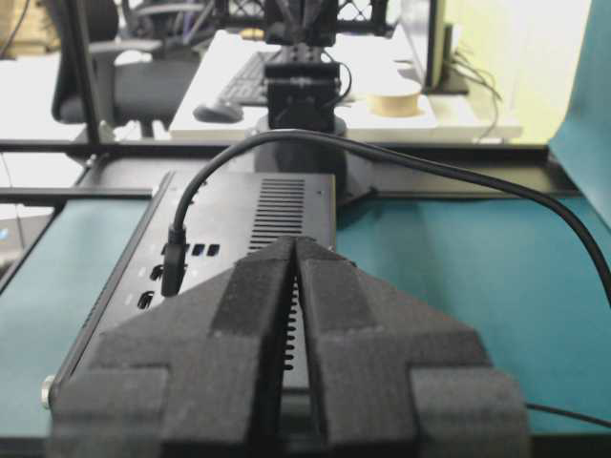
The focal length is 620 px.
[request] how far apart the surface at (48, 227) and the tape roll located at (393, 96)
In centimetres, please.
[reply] 58.9
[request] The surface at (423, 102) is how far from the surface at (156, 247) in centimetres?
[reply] 87.6
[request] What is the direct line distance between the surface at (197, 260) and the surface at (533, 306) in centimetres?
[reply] 41.3
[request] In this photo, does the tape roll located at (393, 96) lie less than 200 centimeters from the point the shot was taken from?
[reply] yes
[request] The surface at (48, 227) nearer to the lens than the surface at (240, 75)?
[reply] yes
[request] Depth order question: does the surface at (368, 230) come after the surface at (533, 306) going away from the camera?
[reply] yes
